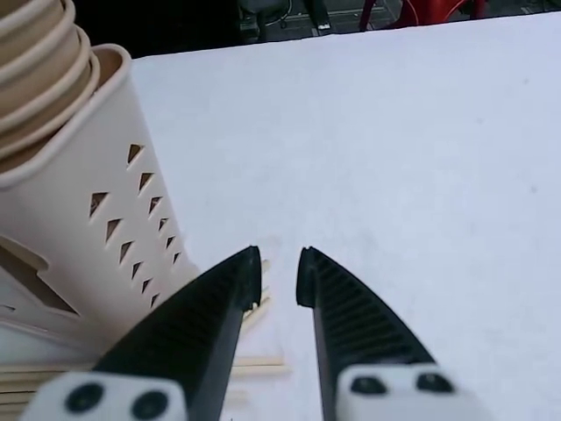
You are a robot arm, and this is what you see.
camera range to pixel (425,308) (mm): 248
pixel (74,89) depth value (mm): 116
distance pixel (513,78) to the basket at (97,238) (mm): 375
the basket at (97,238)/pixel (180,174) closer to camera: basket at (97,238)
